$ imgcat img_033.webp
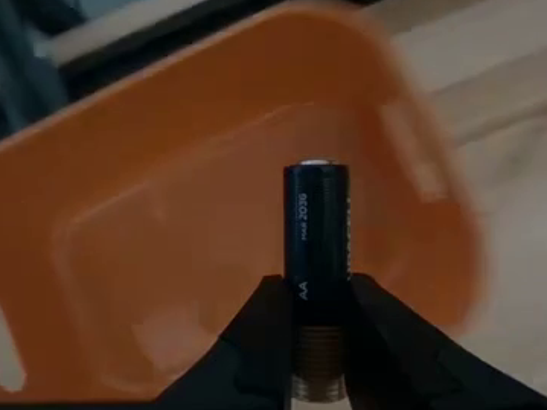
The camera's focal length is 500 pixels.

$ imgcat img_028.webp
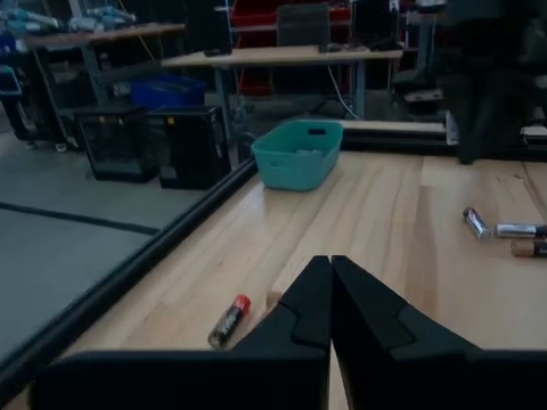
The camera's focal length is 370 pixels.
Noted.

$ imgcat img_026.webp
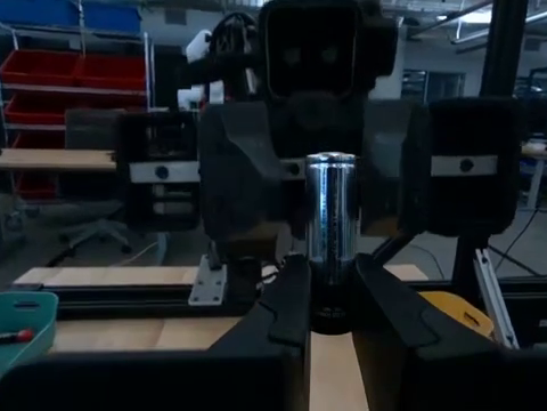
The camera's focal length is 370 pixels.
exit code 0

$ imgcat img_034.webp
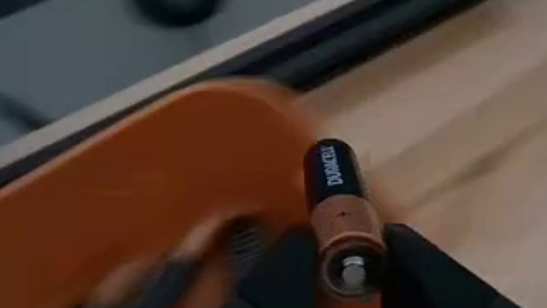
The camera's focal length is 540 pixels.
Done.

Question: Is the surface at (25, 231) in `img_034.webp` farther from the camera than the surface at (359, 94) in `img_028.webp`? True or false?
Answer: False

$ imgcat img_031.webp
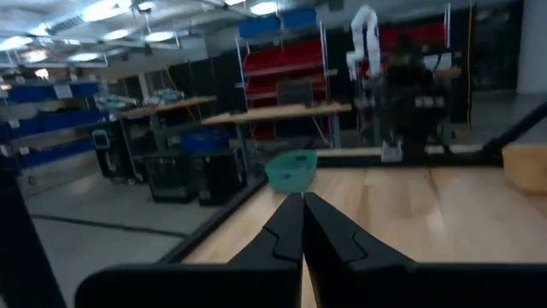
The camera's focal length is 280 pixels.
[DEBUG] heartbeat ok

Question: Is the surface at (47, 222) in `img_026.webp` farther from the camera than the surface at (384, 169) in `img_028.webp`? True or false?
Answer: True

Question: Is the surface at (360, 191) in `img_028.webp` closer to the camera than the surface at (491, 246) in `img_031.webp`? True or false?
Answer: False

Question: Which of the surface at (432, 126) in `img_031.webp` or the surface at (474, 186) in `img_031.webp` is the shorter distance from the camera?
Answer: surface at (474, 186) in `img_031.webp`

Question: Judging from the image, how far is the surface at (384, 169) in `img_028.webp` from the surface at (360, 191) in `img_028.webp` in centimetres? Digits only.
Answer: 8.6

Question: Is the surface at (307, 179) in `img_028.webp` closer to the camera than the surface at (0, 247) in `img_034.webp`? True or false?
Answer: False

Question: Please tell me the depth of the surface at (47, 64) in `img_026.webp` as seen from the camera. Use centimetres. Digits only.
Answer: 327.4

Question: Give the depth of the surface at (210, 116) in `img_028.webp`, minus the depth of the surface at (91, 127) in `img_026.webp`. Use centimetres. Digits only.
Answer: -67.7

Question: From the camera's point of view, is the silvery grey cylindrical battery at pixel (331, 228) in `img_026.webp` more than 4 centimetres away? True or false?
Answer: True

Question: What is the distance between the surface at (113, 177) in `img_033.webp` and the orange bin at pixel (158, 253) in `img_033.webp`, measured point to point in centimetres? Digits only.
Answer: 3.5

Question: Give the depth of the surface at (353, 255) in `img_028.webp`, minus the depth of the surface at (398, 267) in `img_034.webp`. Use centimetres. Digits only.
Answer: 29.0

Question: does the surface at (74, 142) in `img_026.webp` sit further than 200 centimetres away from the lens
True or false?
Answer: True

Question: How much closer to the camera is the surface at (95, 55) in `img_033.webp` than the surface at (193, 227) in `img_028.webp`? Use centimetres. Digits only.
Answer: 26.0

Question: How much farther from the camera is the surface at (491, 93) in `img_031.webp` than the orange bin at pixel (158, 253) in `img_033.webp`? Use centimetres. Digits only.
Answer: 438.0

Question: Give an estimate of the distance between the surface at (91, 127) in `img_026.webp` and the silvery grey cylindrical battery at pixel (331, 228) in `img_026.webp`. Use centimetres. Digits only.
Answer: 339.1

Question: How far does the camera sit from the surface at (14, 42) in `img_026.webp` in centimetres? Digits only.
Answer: 324.8

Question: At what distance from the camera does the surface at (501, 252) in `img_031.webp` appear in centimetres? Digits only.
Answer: 35.9

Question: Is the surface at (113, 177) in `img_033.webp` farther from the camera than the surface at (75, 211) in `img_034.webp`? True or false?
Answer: True

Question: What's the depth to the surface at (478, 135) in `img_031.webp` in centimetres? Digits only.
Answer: 339.6

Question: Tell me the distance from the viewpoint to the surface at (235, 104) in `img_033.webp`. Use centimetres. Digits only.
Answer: 18.5

